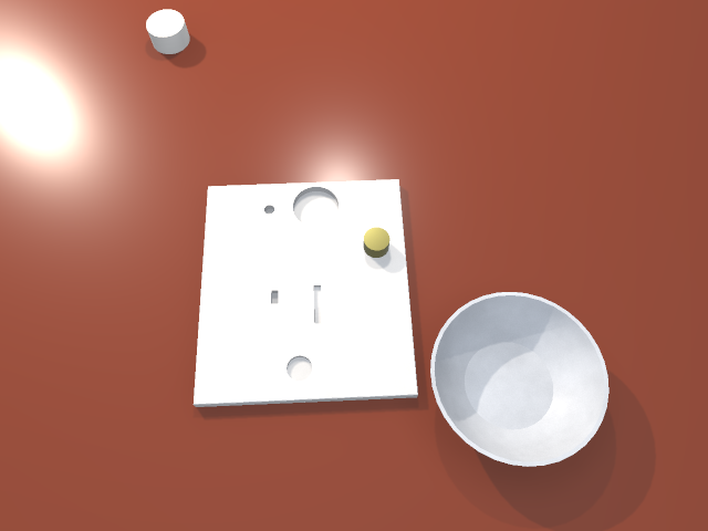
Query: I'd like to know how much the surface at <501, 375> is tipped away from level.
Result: 0 deg
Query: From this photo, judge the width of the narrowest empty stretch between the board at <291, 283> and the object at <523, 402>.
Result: 20 millimetres
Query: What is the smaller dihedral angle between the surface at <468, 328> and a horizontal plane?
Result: 50 deg
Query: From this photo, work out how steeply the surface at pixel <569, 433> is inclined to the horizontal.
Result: 53 deg
